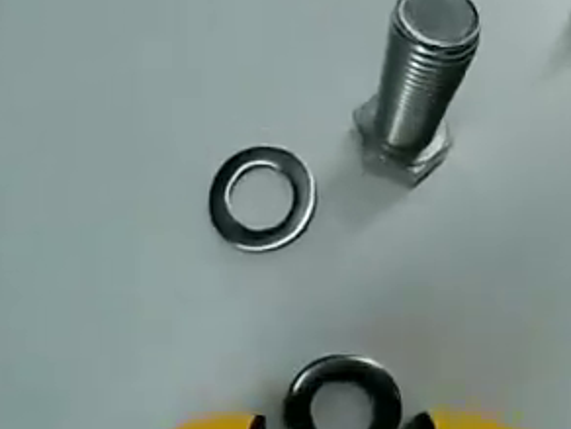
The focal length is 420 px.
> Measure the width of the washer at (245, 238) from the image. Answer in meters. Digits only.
0.036
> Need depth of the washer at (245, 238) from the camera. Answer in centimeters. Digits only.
13.4
